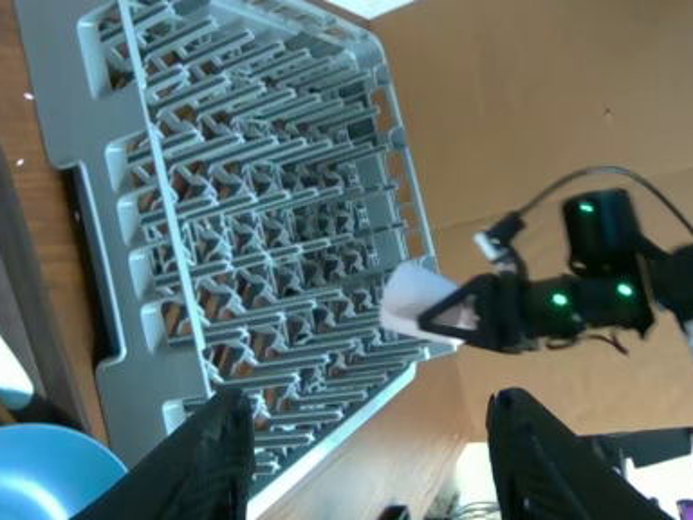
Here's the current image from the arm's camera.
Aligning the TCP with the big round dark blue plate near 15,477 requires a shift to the left.
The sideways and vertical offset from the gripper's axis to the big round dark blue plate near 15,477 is 21.9 cm to the left and 23.0 cm down.
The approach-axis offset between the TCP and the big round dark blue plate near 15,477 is 17.5 cm.
